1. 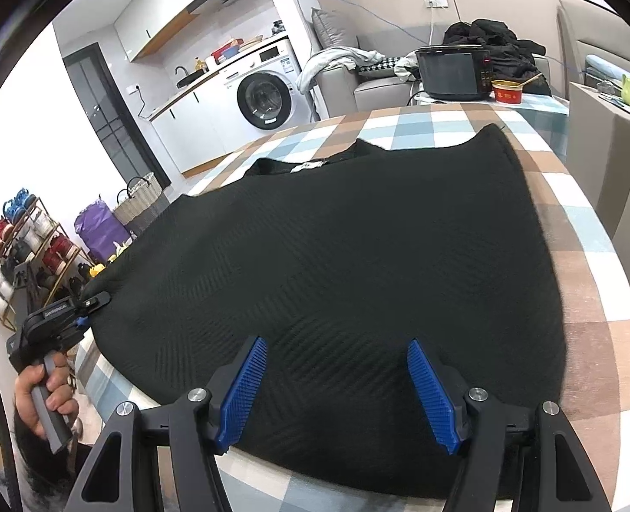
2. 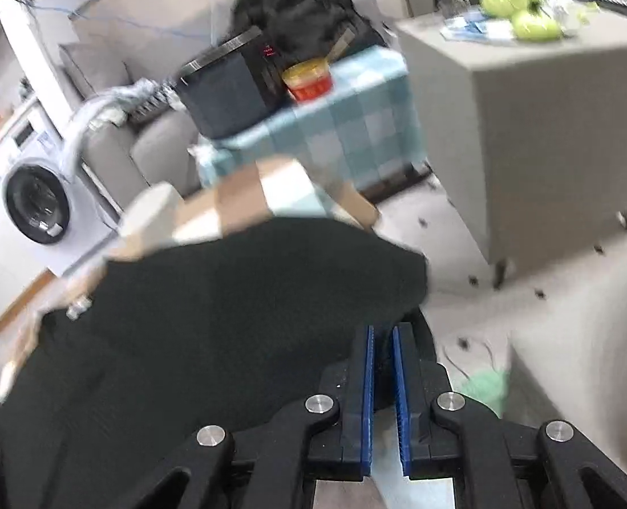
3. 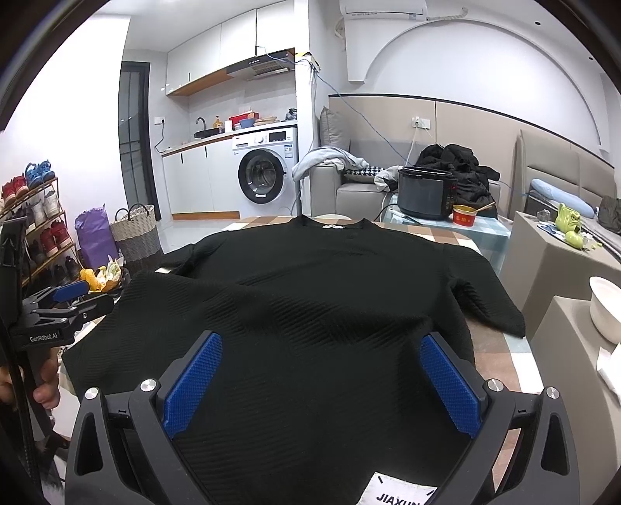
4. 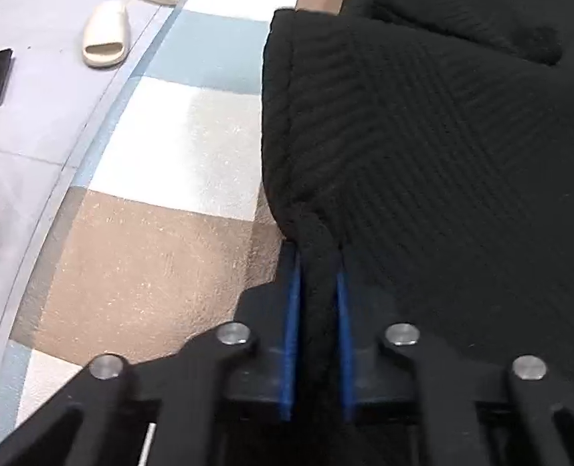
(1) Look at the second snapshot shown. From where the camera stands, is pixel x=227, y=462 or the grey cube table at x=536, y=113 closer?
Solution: That would be pixel x=227, y=462.
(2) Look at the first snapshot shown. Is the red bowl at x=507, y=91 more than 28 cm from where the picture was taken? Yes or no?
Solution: Yes
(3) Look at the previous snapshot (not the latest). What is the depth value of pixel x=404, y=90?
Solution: Close to 197.4 cm.
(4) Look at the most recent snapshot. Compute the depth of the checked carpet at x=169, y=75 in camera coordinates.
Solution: Its depth is about 20.4 cm.
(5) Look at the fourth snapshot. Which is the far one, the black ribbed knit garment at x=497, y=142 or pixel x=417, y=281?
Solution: I think the black ribbed knit garment at x=497, y=142.
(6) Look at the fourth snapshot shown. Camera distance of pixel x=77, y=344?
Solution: Depth: 13.2 cm.
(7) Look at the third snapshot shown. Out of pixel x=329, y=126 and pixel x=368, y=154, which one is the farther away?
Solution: Pixel x=368, y=154, I'd say.
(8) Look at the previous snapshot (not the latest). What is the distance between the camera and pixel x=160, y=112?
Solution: The camera is 212.3 cm from pixel x=160, y=112.
